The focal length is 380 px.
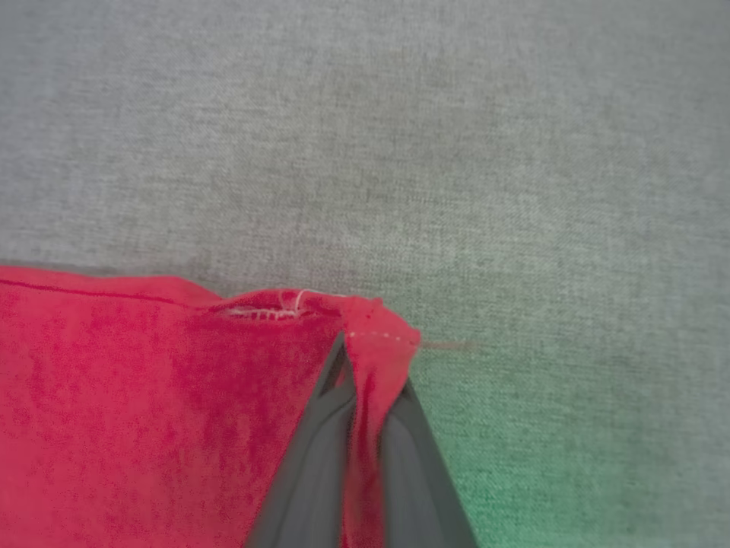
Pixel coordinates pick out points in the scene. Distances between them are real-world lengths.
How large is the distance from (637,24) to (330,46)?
13.1cm

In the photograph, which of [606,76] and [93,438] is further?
[606,76]

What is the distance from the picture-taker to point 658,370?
0.389 ft

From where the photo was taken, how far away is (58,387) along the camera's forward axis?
0.10 metres

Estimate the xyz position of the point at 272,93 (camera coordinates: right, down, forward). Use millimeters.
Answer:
(-33, -65, 133)

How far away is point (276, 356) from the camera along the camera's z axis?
0.350ft

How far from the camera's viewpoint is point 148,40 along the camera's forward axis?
13.8cm

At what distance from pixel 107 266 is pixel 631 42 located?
21.5 centimetres

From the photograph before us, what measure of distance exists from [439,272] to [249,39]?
0.373 ft

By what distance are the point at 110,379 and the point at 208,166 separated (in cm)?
7.2

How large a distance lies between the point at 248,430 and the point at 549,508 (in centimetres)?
8.9

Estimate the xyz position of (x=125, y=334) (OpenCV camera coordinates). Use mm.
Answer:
(-70, 18, 107)

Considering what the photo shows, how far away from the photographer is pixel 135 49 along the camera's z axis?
137 mm

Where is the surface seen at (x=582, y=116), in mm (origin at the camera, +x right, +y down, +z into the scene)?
(81, -59, 139)

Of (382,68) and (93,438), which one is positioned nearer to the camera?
(93,438)

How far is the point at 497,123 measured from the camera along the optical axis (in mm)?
135

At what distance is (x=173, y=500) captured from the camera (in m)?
0.10

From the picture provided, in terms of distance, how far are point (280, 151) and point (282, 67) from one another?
1.42 inches

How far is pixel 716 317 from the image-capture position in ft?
0.41

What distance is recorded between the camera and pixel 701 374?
0.12 meters
